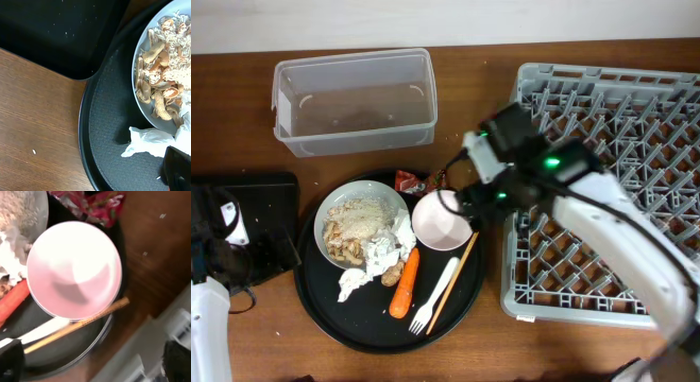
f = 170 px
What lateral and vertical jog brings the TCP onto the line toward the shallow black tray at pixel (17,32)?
Left by 3.0 inches and up by 2.0 inches
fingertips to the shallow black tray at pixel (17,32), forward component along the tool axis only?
6.0 inches
